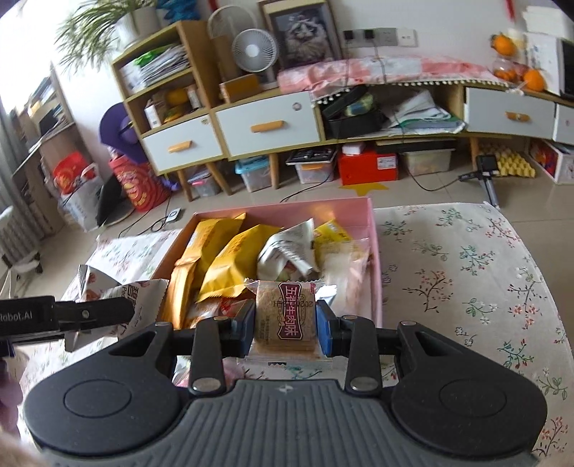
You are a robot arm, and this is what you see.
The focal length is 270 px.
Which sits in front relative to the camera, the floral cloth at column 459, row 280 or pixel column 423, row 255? floral cloth at column 459, row 280
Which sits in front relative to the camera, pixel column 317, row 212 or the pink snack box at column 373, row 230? pink snack box at column 373, row 230
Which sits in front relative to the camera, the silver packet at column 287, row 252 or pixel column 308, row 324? pixel column 308, row 324
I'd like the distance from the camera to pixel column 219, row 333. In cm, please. 8.2
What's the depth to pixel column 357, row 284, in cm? 24.4
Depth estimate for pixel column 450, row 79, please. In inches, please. 25.6
